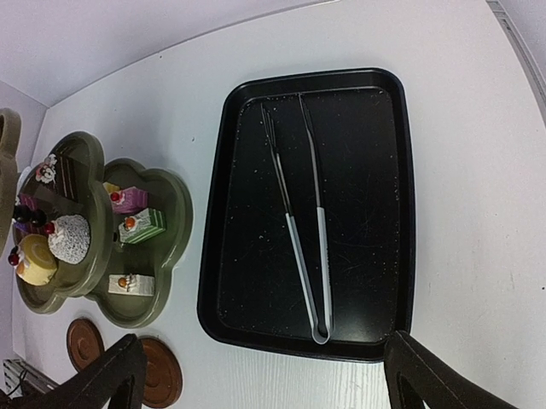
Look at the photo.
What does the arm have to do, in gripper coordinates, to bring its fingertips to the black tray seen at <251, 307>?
Left 1.6 centimetres, then down 16.9 centimetres, then forward 18.5 centimetres.
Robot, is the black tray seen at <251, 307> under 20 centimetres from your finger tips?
Nope.
